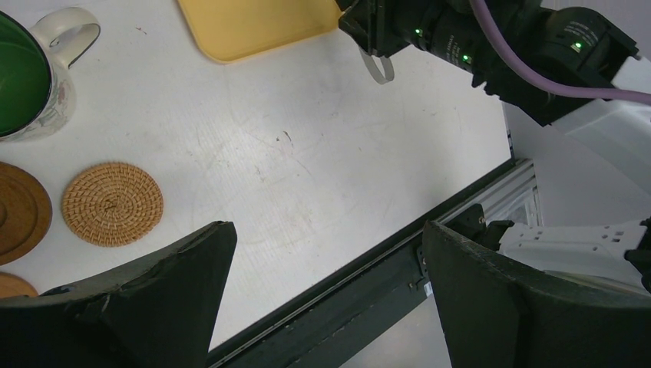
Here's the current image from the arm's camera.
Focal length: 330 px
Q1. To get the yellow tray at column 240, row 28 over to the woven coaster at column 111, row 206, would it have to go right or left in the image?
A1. left

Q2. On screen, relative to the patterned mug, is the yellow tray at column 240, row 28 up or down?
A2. up

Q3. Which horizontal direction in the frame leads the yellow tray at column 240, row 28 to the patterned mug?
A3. left

